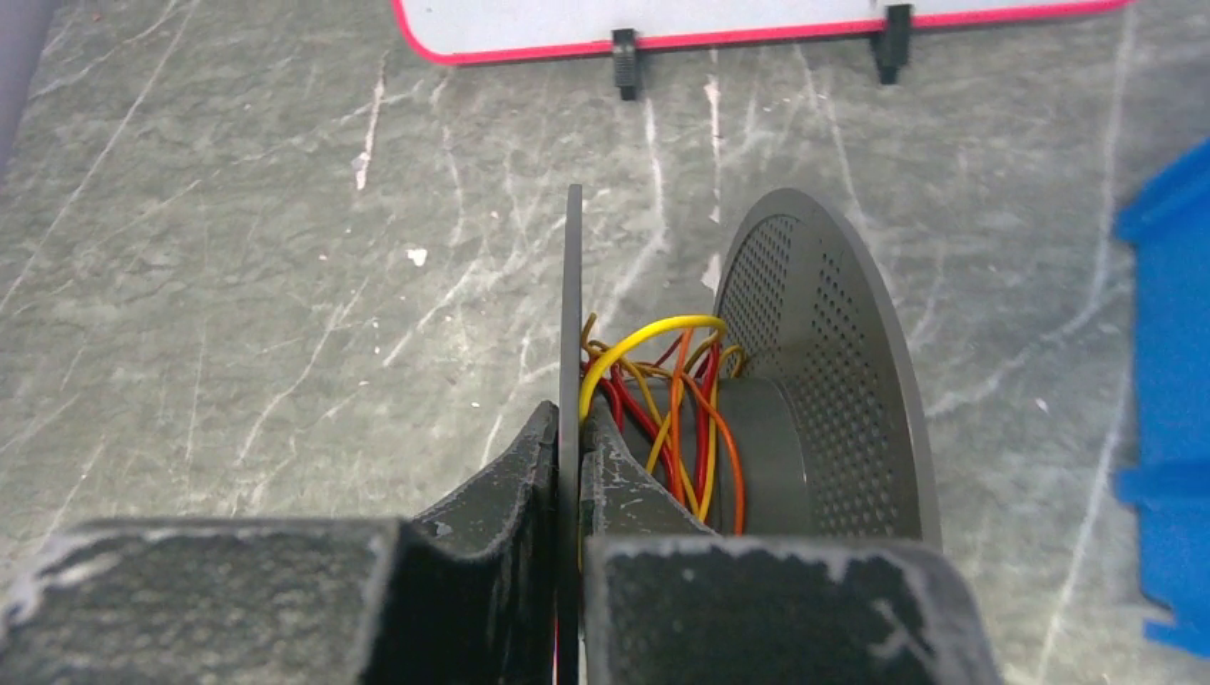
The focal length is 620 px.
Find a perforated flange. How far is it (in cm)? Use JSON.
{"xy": [804, 307], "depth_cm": 17.4}
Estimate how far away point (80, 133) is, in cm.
44.0
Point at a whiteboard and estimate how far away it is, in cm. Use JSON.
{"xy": [464, 32], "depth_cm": 37.5}
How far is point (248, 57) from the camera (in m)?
0.437
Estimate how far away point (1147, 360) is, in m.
0.297
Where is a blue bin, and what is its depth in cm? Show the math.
Pixel: (1166, 220)
Endpoints: (1163, 171), (1163, 642)
Size in the image = 642 - 171 = 471 px
Real size ≈ 21.2 cm
Distance from the camera = focal length · real size / size in the image = 620 · 21.2 / 471 = 27.9 cm
